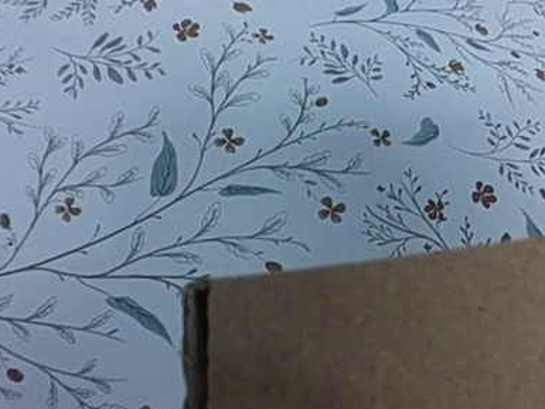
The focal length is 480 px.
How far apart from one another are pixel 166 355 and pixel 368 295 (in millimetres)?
162

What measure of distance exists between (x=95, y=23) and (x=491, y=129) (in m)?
0.25

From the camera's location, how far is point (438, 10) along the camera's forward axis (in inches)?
12.38

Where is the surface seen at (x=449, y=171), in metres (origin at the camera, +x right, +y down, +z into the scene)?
(0.100, -0.019, 0.259)

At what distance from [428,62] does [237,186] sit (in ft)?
0.50

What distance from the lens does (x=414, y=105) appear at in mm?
274

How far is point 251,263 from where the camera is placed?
0.727 feet

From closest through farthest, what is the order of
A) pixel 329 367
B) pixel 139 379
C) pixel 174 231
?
pixel 329 367
pixel 139 379
pixel 174 231

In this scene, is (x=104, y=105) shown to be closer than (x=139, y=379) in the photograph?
No

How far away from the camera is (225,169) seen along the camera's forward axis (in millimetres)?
238

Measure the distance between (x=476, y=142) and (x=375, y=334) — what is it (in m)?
0.25

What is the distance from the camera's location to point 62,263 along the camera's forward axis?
0.21 metres

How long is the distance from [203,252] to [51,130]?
103mm

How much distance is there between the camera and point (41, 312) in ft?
0.65

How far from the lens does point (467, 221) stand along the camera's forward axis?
0.25 metres

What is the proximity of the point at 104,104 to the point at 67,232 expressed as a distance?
0.07 meters

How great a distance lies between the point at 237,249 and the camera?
22.3cm

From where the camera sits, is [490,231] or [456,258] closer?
[456,258]

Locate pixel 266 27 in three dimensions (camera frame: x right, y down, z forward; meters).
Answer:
(-0.005, -0.107, 0.279)

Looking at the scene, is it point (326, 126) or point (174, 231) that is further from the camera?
point (326, 126)

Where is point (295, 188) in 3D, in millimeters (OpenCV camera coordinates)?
(11, -8, 240)

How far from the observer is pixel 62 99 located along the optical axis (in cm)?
23.9

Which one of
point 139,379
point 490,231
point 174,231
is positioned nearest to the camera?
point 139,379
